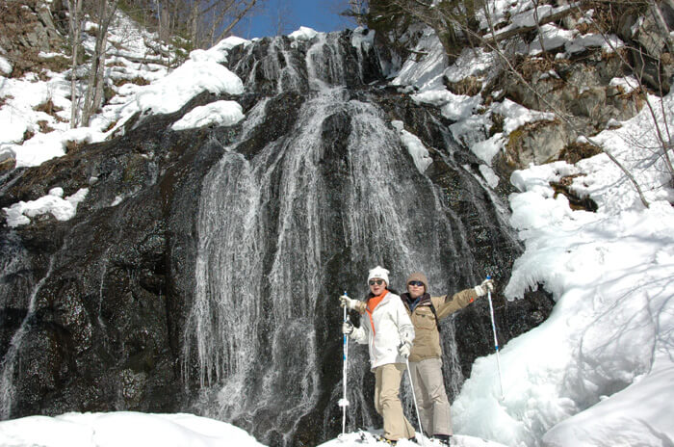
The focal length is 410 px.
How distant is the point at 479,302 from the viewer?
719 centimetres

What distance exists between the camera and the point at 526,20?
12.5m

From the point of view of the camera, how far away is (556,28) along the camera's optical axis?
38.6 feet

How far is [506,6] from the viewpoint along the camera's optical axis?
44.9 ft

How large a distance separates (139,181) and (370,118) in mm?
6154

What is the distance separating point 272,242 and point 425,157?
418 centimetres

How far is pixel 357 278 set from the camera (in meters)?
7.92

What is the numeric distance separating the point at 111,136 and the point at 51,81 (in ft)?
23.4

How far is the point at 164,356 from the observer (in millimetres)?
7664

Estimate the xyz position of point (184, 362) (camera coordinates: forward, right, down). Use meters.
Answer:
(7.48, -2.77, 2.53)

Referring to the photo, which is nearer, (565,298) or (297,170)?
(565,298)

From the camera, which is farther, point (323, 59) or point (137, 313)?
point (323, 59)

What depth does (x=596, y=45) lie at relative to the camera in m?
10.8

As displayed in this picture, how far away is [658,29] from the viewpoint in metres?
10.1

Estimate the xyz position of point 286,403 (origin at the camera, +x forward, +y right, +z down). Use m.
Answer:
(6.74, -0.83, 2.94)

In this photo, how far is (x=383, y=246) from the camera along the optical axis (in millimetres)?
8258

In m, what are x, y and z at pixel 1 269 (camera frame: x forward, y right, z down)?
(8.14, -6.64, 0.90)

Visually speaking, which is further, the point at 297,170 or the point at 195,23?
the point at 195,23

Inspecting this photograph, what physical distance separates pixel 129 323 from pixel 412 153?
280 inches

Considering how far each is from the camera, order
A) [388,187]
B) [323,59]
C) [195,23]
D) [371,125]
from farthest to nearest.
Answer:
1. [195,23]
2. [323,59]
3. [371,125]
4. [388,187]

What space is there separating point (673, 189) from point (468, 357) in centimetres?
518

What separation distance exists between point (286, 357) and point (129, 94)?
1542 centimetres

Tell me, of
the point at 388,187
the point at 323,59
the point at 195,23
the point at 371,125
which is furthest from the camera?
the point at 195,23
